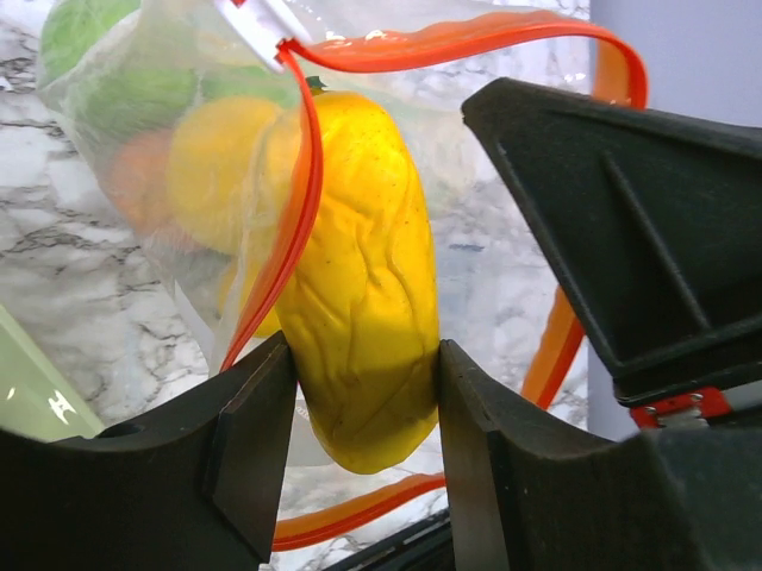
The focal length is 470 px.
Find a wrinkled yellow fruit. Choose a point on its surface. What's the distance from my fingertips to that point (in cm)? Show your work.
Where the fingertips would meet: at (364, 350), depth ≈ 14.9 cm
Wrinkled yellow fruit: at (355, 308), depth ≈ 12.5 cm
Forward = object depth − fingertip depth = 12.5 − 14.9 = -2.4 cm
Right of the fingertips ≈ -0.1 cm
Down from the fingertips ≈ -1.4 cm
Straight-line distance = √(forward² + right² + down²) = √((-2.4)² + (-0.1)² + (-1.4)²) = 2.8 cm
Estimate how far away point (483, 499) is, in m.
0.07
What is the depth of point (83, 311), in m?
0.30
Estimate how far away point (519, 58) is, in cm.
55.1
